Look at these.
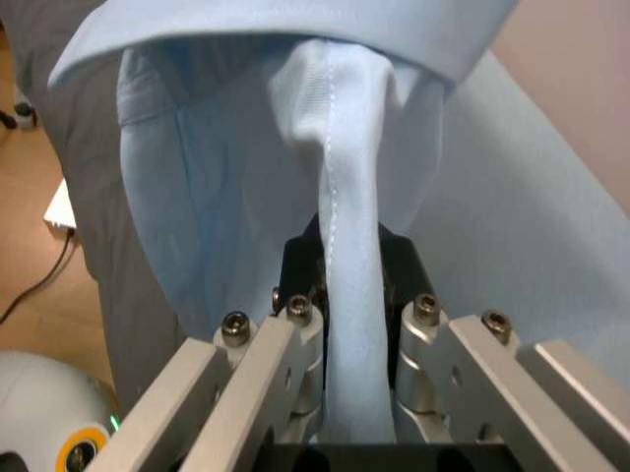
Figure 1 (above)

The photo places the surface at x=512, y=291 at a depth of 532 mm.
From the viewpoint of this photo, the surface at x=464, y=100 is 600 mm away.
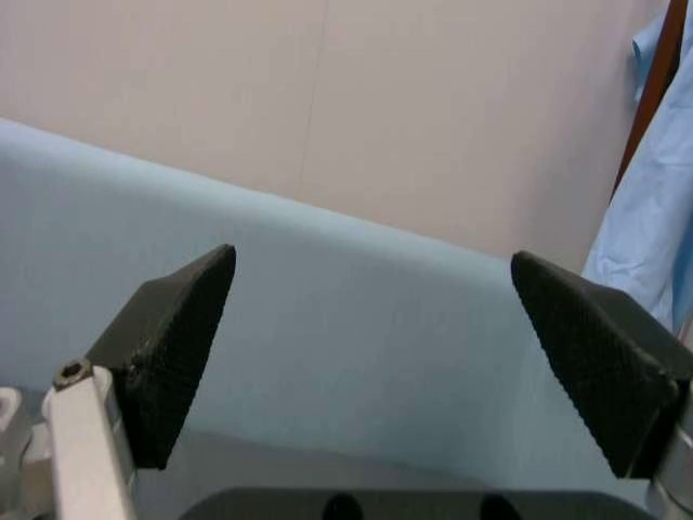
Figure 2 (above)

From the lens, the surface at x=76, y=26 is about 678 mm away.
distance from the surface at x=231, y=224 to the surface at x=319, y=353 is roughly 268 mm
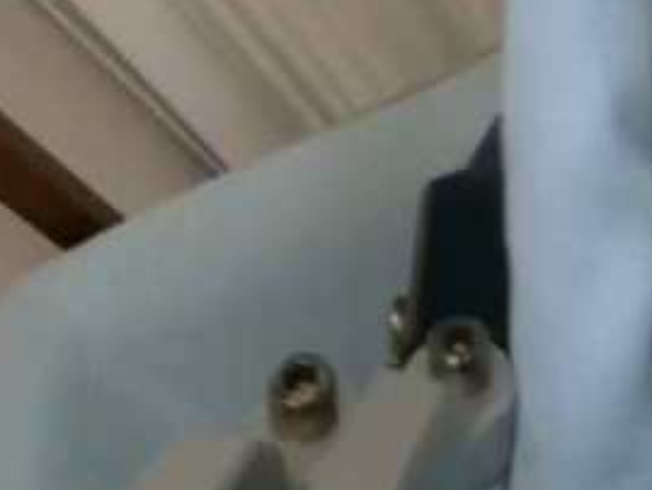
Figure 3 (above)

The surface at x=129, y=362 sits 641 mm from the camera.
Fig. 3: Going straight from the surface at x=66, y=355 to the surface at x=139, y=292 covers 61 mm.
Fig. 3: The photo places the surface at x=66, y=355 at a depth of 649 mm.
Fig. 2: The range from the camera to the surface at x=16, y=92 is 686 mm.
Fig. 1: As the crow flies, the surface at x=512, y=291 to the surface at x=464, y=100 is 273 mm.
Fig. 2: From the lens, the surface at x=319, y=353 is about 742 mm away.
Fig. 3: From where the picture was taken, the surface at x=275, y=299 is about 633 mm away.
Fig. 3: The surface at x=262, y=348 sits 643 mm from the camera.
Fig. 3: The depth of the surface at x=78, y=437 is 620 mm.
